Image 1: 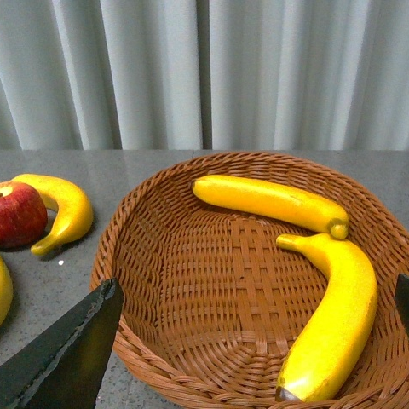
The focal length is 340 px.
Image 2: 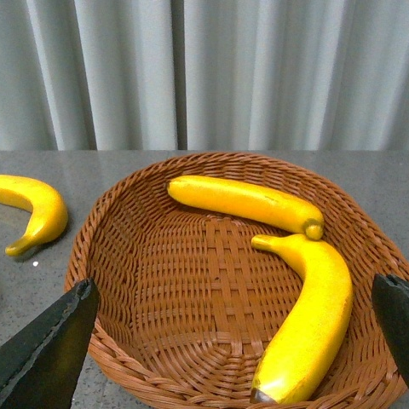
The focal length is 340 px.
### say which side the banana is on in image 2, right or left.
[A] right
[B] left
B

